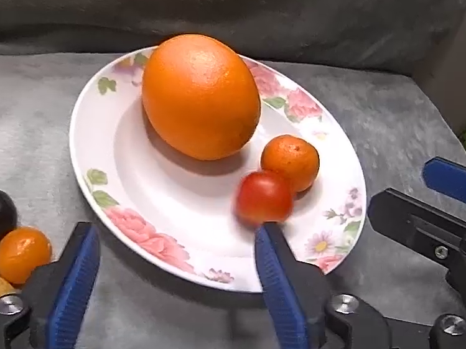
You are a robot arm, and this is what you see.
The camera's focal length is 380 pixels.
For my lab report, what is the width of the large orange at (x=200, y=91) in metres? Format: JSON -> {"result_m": 0.072}
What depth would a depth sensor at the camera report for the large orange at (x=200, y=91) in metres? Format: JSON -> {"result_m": 0.200}
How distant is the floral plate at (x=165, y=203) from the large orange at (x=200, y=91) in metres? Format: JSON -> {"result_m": 0.064}
